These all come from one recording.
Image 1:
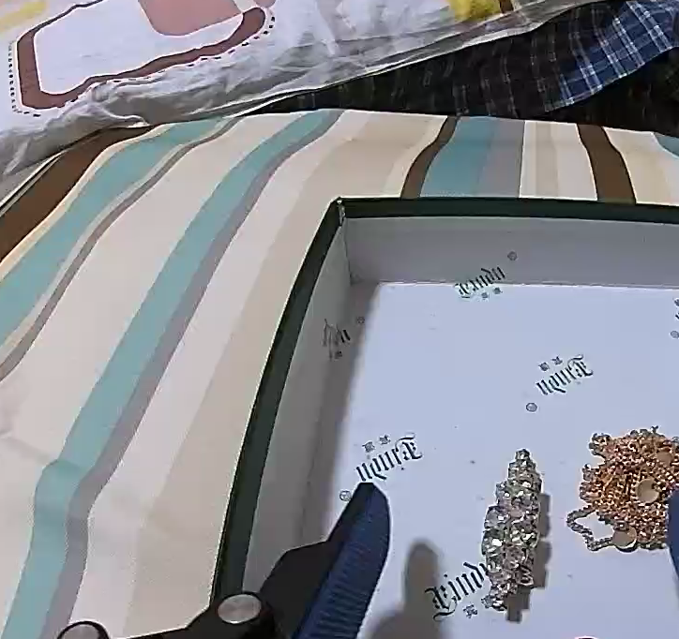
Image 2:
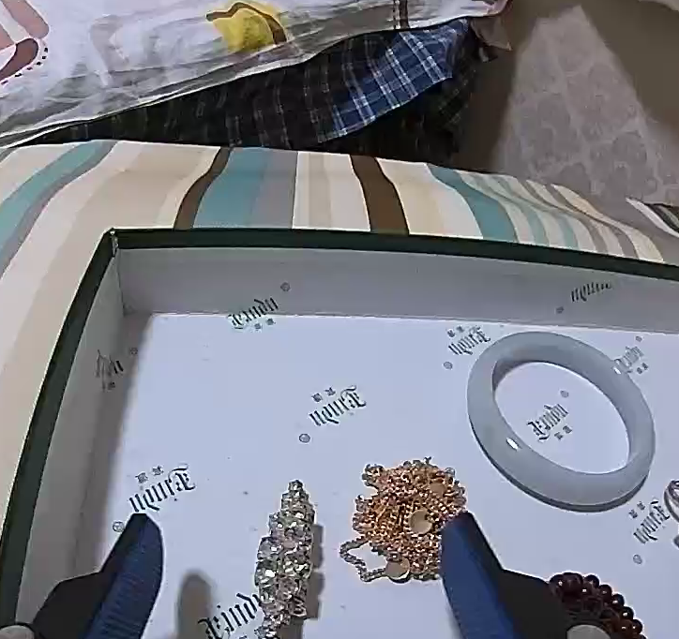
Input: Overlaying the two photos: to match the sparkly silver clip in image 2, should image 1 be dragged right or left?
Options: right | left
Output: left
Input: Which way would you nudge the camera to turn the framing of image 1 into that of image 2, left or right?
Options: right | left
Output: right
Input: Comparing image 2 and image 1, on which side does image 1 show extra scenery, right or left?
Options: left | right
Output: left
